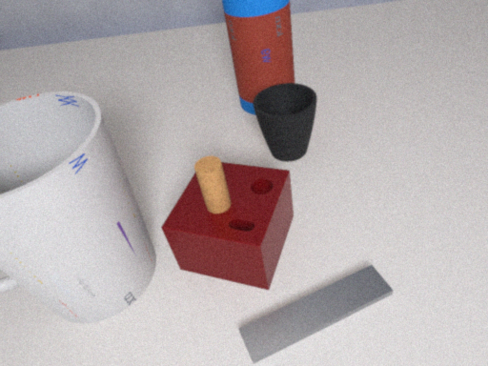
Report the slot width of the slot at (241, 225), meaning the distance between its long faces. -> 0.8 centimeters
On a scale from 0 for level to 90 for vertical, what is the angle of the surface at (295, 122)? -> 84 degrees
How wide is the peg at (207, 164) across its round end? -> 1.7 centimeters
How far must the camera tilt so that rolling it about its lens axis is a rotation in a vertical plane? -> 43 degrees
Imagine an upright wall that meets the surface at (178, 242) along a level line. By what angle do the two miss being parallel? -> 0 degrees
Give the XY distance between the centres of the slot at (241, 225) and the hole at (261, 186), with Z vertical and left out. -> 3.6 centimeters
